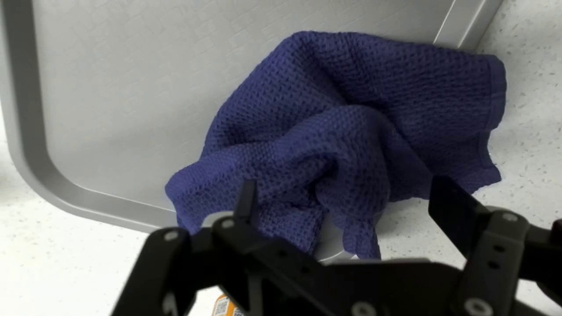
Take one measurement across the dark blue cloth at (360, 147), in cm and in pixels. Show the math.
True span ≈ 22.6 cm
Edge pixels: (212, 123), (499, 171)
Apparent span = √((499 − 212)² + (171 − 123)²) = 291 px
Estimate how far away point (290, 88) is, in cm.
20.3
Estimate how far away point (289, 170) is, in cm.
21.5
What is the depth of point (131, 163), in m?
0.274
